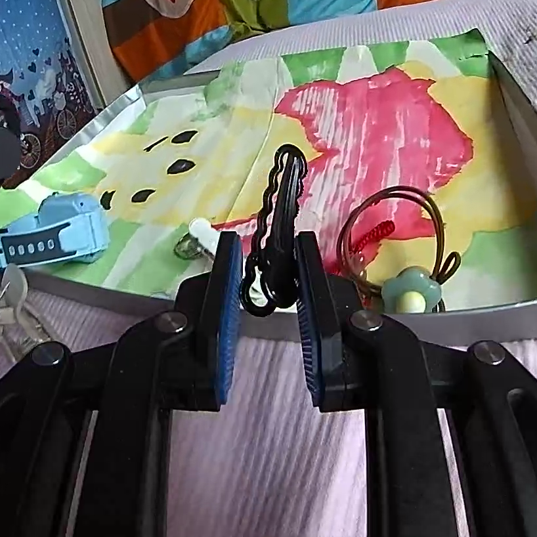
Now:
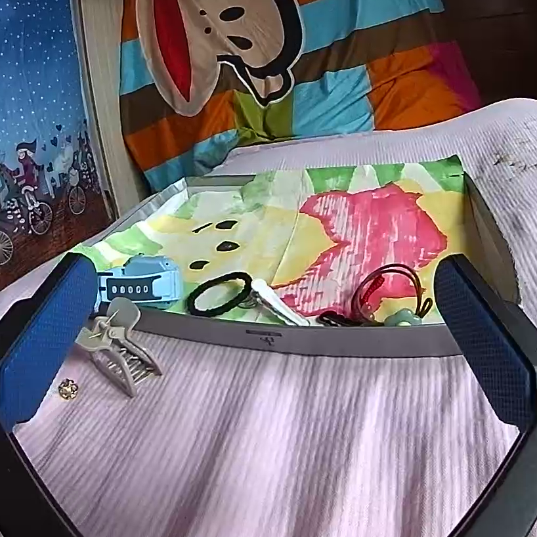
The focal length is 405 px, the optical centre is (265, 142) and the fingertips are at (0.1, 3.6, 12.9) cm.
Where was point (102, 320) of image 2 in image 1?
out of view
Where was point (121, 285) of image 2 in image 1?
[18, 243]
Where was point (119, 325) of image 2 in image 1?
[8, 305]
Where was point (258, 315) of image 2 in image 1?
[203, 269]
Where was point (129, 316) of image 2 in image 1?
[16, 292]
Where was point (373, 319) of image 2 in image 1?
[364, 279]
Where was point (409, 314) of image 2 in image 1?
[422, 279]
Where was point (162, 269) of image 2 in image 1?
[74, 212]
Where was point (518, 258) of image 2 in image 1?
out of view
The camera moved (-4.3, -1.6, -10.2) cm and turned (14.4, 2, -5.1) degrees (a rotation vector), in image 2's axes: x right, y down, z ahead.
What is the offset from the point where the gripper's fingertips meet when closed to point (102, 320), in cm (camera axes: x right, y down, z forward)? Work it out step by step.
Match in image 1: out of view, so can't triangulate
Depth by eye ≈ 23.6 cm
Right of the camera ≈ -10.9 cm
Down from the camera ≈ 11.9 cm
Offset = (right, down, depth) - fingertips = (-10.9, 11.9, 23.6) - (0.1, 3.6, 12.9) = (-11.0, 8.3, 10.7) cm
Would the fingertips close on that exact spot? no
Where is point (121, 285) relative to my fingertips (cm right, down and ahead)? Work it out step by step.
Match in image 1: (18, 243)
Lens distortion: too large to triangulate
Depth by eye ≈ 26.4 cm
Right of the camera ≈ -10.3 cm
Down from the camera ≈ 10.2 cm
Offset = (right, down, depth) - fingertips = (-10.3, 10.2, 26.4) - (0.1, 3.6, 12.9) = (-10.4, 6.6, 13.5) cm
Would the fingertips close on that exact spot? no
